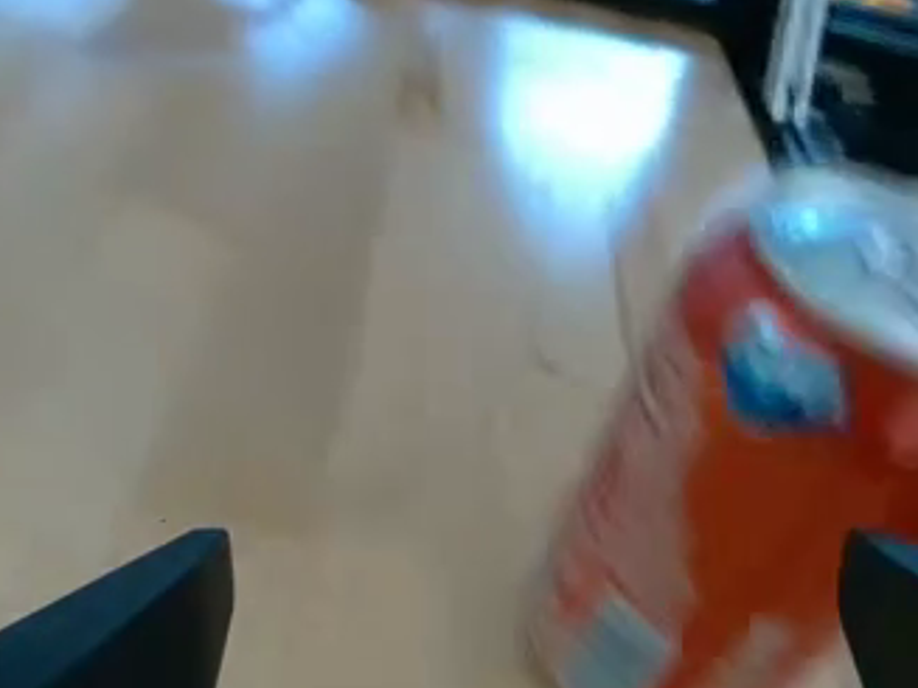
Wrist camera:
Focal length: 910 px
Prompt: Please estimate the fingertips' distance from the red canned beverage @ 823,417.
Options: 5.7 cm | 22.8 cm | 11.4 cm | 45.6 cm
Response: 5.7 cm

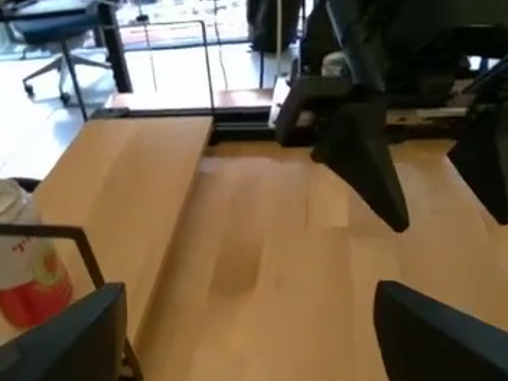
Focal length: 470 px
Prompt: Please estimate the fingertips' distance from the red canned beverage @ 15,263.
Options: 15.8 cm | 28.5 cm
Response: 28.5 cm

